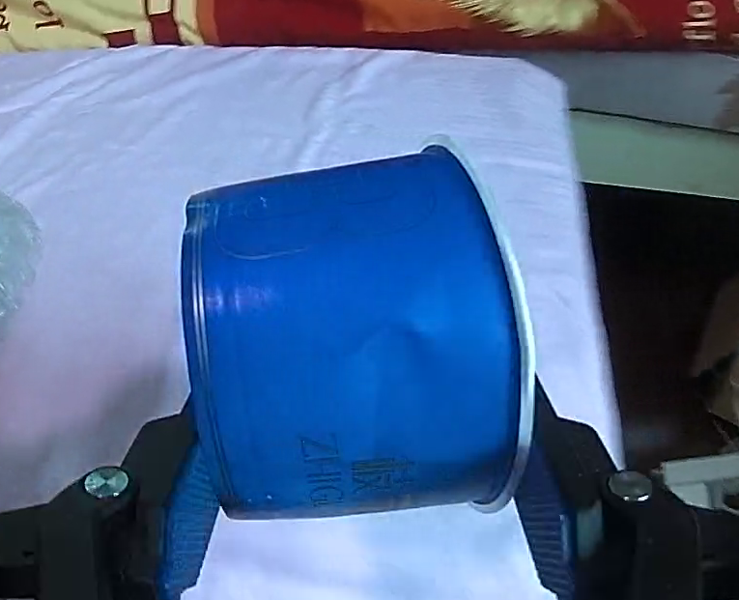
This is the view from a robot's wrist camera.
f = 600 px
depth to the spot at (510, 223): 13.8 in
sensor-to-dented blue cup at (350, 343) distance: 3.5 in
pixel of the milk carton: milk carton not visible
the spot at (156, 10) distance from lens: 22.0 in
